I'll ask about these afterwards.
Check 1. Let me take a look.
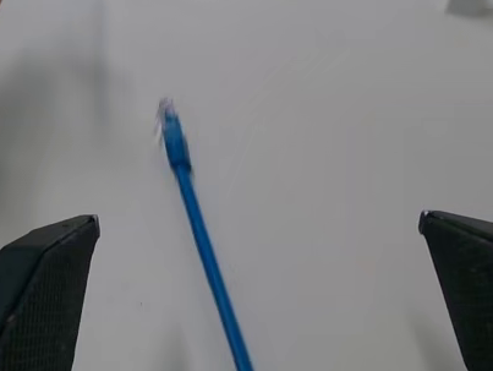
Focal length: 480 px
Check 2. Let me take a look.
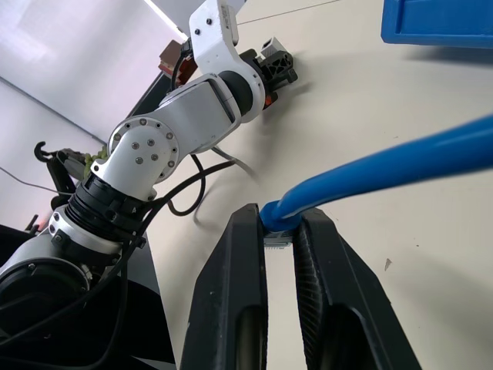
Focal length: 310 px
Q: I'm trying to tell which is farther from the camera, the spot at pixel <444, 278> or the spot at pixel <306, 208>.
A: The spot at pixel <444, 278>
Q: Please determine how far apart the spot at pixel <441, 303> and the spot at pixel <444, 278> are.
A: 12 mm
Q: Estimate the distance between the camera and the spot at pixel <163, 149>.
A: 250 mm
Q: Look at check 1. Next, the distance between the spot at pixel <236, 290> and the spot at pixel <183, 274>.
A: 20 mm
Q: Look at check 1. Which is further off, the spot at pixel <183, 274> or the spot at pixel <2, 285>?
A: The spot at pixel <183, 274>
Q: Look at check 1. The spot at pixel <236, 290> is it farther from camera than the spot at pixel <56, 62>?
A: No
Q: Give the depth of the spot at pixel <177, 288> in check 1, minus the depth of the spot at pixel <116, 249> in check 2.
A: -93 mm
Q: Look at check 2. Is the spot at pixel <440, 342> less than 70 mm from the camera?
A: No
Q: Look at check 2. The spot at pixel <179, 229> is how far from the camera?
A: 344 mm
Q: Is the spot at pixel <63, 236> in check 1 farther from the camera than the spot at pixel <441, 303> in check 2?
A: No
